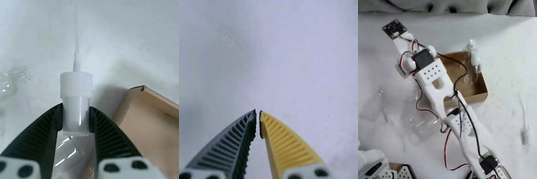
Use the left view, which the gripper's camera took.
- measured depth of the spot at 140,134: 22 cm
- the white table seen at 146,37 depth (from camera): 23 cm
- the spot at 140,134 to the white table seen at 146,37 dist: 13 cm
